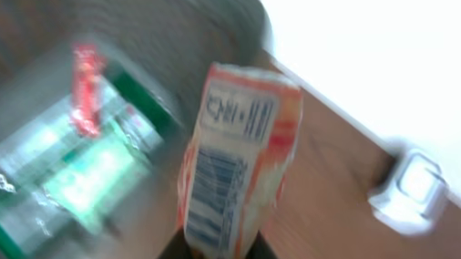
Determine the physical width of the barcode seen at [221, 168]. (in m)
0.013 m
How long is the barcode seen at [221, 168]?
[a] 0.012 m
[b] 0.025 m
[c] 0.052 m
[b] 0.025 m
